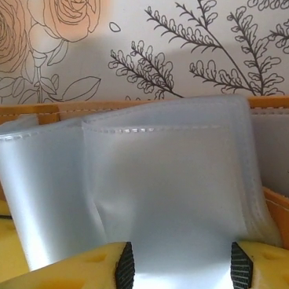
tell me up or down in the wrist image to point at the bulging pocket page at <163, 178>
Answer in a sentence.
To point straight at the bulging pocket page at <163, 178>, the robot's hand shifts in its camera picture up.
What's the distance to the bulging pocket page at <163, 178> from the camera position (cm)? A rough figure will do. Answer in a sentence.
From where the picture was taken, the bulging pocket page at <163, 178> is about 9 cm away.
